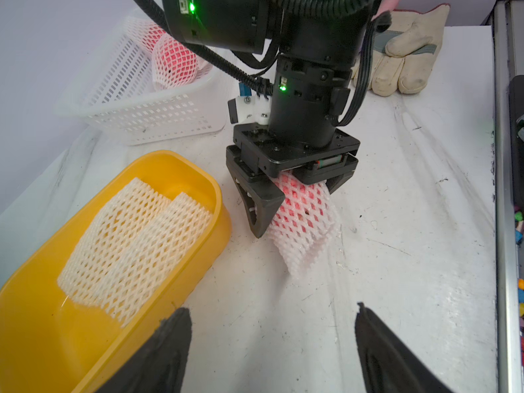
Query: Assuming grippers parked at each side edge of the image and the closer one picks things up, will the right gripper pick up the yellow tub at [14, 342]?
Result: no
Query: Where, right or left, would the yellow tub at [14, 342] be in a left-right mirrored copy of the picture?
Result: right
